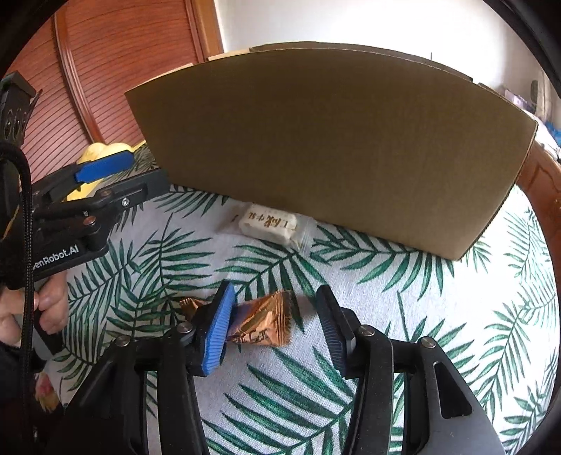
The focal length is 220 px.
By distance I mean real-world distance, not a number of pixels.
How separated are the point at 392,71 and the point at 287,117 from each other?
0.200 ft

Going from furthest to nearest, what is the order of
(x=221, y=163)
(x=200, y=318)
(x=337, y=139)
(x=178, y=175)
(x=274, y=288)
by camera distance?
(x=178, y=175) > (x=221, y=163) > (x=274, y=288) > (x=337, y=139) > (x=200, y=318)

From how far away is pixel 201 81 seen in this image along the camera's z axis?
10.3 cm

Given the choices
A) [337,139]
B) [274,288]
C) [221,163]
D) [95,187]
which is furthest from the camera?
[95,187]

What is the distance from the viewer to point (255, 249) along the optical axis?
15.6 cm

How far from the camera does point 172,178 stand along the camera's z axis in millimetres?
216

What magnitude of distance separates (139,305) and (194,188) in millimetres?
129

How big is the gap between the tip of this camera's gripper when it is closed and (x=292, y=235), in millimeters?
40

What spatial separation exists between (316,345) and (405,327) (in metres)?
0.056

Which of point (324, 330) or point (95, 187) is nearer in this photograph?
point (324, 330)

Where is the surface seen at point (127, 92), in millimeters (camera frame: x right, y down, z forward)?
(-133, -127, 131)

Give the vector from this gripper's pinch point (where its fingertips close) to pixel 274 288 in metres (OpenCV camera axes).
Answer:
(-0.001, -0.001, 0.005)

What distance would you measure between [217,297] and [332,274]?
7.6 cm

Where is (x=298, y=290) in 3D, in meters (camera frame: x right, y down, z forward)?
(0.015, 0.037, 0.132)

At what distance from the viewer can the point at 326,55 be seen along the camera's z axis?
0.068 meters

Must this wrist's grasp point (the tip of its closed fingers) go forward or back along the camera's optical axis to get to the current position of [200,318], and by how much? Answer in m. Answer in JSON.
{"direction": "back", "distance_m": 0.048}

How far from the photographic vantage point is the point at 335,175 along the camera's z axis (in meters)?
0.123

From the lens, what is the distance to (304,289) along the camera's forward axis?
0.431 ft

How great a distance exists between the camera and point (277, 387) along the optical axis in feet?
0.310

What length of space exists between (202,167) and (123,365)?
163 millimetres

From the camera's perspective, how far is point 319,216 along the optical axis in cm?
16.0

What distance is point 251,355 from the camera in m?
0.109

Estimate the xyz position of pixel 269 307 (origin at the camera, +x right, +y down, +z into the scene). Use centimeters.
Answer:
(-0.3, 3.7, 10.2)

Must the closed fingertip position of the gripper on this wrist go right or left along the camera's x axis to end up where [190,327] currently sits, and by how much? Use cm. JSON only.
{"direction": "left", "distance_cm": 3.4}

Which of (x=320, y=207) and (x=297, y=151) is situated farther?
(x=320, y=207)

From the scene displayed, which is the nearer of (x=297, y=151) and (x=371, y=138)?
(x=371, y=138)

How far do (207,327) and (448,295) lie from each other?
151mm
